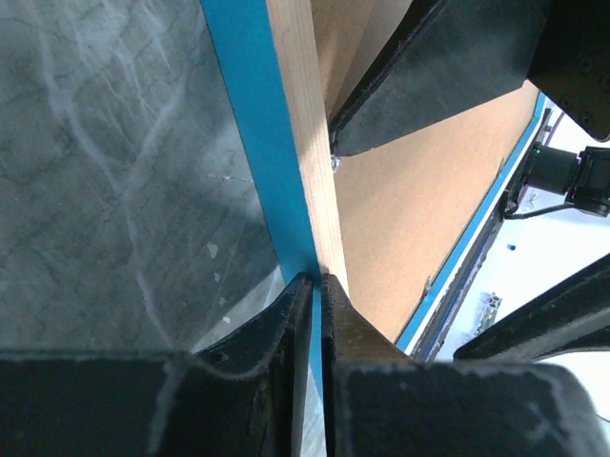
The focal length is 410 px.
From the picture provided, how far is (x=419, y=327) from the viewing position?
34.4 centimetres

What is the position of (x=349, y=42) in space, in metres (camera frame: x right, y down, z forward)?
(0.015, -0.063, 0.138)

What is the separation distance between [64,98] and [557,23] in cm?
14.0

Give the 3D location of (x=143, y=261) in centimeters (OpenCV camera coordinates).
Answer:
(-4.1, 0.8, 10.6)

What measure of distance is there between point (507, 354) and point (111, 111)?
0.316ft

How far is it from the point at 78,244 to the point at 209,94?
0.153 ft

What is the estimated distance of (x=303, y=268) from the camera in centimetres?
14.7

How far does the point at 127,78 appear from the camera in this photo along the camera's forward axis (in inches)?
3.43

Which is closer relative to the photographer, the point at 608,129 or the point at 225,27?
the point at 225,27

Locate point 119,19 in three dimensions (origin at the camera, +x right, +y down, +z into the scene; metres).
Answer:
(-0.036, -0.041, 0.082)

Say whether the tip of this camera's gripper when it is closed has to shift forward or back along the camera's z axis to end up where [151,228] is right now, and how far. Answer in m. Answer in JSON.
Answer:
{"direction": "back", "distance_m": 0.045}

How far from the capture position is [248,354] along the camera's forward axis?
0.077m

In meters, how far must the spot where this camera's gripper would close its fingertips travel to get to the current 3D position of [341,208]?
0.040

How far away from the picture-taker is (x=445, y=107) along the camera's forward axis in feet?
0.455

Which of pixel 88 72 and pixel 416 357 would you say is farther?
pixel 416 357

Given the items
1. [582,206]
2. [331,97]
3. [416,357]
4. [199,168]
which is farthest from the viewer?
[582,206]

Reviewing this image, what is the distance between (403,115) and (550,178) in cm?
53.2

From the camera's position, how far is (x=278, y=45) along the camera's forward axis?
0.302 feet

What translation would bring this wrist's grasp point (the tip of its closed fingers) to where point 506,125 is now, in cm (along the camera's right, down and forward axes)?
(19.4, -12.0, 24.1)

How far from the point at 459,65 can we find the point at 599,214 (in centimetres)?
52.0

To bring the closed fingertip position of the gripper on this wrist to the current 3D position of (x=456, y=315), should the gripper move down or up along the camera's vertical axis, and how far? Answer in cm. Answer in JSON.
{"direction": "down", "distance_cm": 9.7}

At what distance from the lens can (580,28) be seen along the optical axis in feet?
0.388

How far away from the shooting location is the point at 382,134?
0.451 feet

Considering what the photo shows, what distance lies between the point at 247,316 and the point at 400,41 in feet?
0.344

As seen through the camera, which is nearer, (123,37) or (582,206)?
(123,37)

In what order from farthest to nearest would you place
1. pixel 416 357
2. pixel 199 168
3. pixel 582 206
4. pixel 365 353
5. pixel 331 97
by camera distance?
pixel 582 206 → pixel 416 357 → pixel 331 97 → pixel 199 168 → pixel 365 353

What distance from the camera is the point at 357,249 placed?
20.6cm
